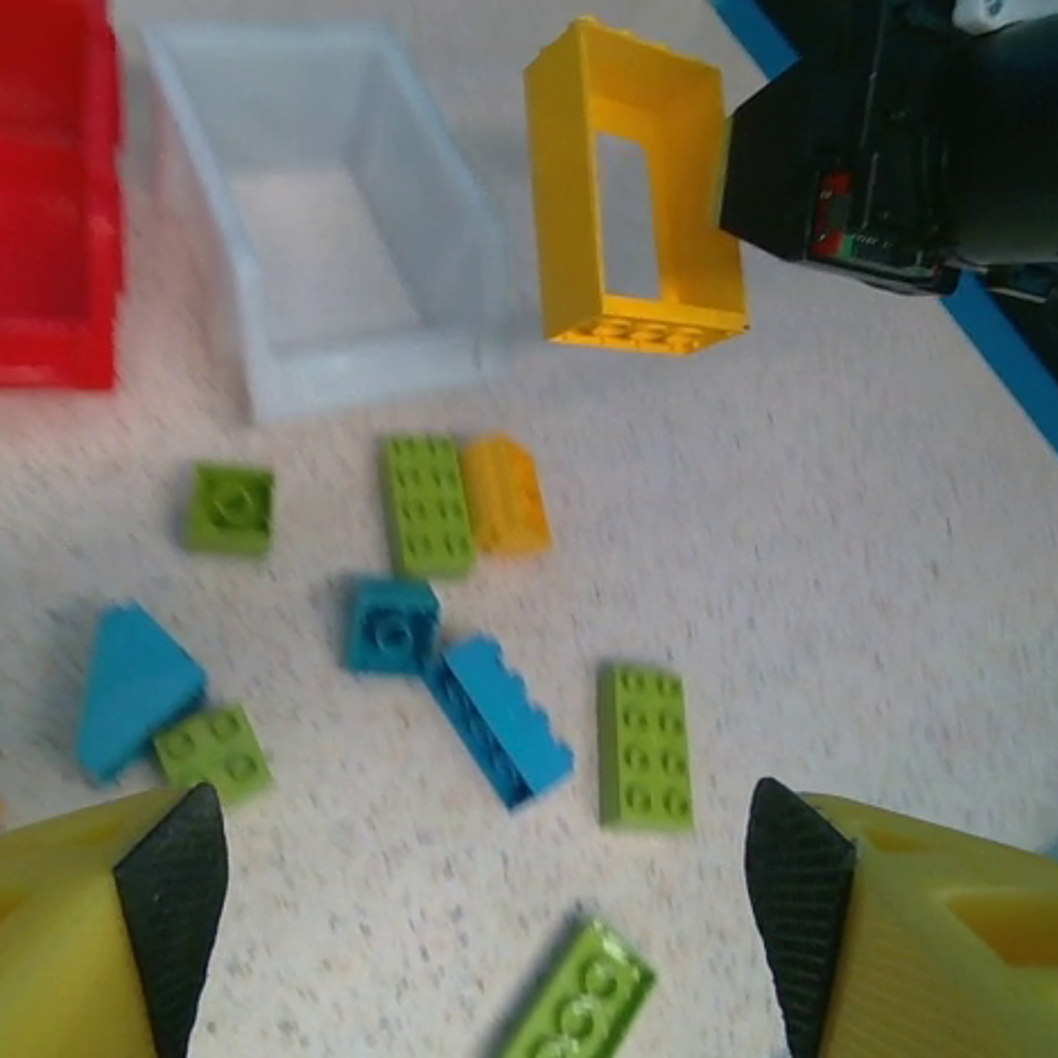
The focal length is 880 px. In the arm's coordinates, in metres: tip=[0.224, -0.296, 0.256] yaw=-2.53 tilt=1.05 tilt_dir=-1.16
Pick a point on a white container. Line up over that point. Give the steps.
White container: pixel (331, 211)
Where the gripper would land: (250, 972)
Error right in the image ≈ -0.010 m, ignoring height (the point only appears right of the landing spot because of the viewpoint)
Error up in the image ≈ 0.360 m
Image right, in the arm's axes = (cos(yaw), sin(yaw)) = (cos(-2.53), sin(-2.53)) = (-0.819, -0.574)
Image up, in the arm's axes = (-sin(yaw), cos(yaw)) = (0.574, -0.819)
Move = error right × image right + error up × image up = -0.010 × (-0.819, -0.574) + 0.360 × (0.574, -0.819) = (0.215, -0.289) m
New position = tip + move = (0.224, -0.296) + (0.215, -0.289) = (0.439, -0.585) m
Distance to move = √(0.215² + (-0.289)²) = 0.360 m
Lined up to begin with (within 0.02 m)? 0.360 ≥ 0.02, so no
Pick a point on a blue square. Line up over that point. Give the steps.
Blue square: pixel (392, 625)
Where the gripper would land: (250, 972)
Error right in the image ≈ 0.034 m
Error up in the image ≈ 0.120 m
Image right, in the arm's axes = (cos(yaw), sin(yaw)) = (cos(-2.53), sin(-2.53)) = (-0.819, -0.574)
Image up, in the arm's axes = (-sin(yaw), cos(yaw)) = (0.574, -0.819)
Move = error right × image right + error up × image up = 0.034 × (-0.819, -0.574) + 0.120 × (0.574, -0.819) = (0.041, -0.118) m
New position = tip + move = (0.224, -0.296) + (0.041, -0.118) = (0.265, -0.414) m
Distance to move = √(0.041² + (-0.118)²) = 0.125 m
Lined up to begin with (within 0.02 m)? 0.125 ≥ 0.02, so no
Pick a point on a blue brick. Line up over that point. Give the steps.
Blue brick: pixel (500, 715)
Where the gripper would land: (250, 972)
Error right in the image ≈ 0.076 m
Error up in the image ≈ 0.087 m
Image right, in the arm's axes = (cos(yaw), sin(yaw)) = (cos(-2.53), sin(-2.53)) = (-0.819, -0.574)
Image up, in the arm's axes = (-sin(yaw), cos(yaw)) = (0.574, -0.819)
Move = error right × image right + error up × image up = 0.076 × (-0.819, -0.574) + 0.087 × (0.574, -0.819) = (-0.012, -0.115) m
New position = tip + move = (0.224, -0.296) + (-0.012, -0.115) = (0.212, -0.411) m
Distance to move = √((-0.012)² + (-0.115)²) = 0.116 m
Lined up to begin with (within 0.02 m)? 0.116 ≥ 0.02, so no
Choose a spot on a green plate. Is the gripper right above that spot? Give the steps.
Green plate: pixel (579, 995)
Where the gripper would land: (250, 972)
Error right in the image ≈ 0.114 m
Error up in the image ≈ -0.004 m
Image right, in the arm's axes = (cos(yaw), sin(yaw)) = (cos(-2.53), sin(-2.53)) = (-0.819, -0.574)
Image up, in the arm's axes = (-sin(yaw), cos(yaw)) = (0.574, -0.819)
Move = error right × image right + error up × image up = 0.114 × (-0.819, -0.574) + (-0.004) × (0.574, -0.819) = (-0.096, -0.062) m
New position = tip + move = (0.224, -0.296) + (-0.096, -0.062) = (0.128, -0.358) m
Distance to move = √((-0.096)² + (-0.062)²) = 0.114 m
Lined up (within 0.02 m)? 0.114 ≥ 0.02, so no
